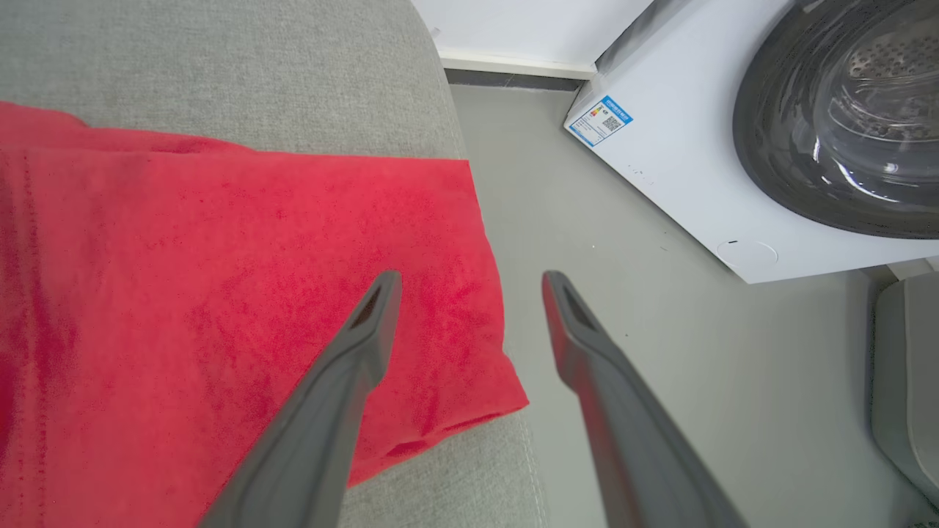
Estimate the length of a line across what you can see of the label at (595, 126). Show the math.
Actual span ≈ 9.2 cm
Endpoints: (581, 138), (620, 107)
Span in pixels = sqrt((620 - 581)^2 + (138 - 107)^2) = 50 px
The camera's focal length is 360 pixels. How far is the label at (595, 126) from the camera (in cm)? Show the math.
Depth = focal length * actual span / span in pixels = 360 * 9.2 / 50 = 66.2 cm
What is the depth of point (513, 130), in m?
0.704
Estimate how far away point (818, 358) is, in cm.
82.4
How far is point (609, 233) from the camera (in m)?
0.722
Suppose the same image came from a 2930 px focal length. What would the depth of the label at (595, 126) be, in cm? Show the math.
Depth = focal length * actual span / span in pixels = 2930 * 9.2 / 50 = 539.1 cm
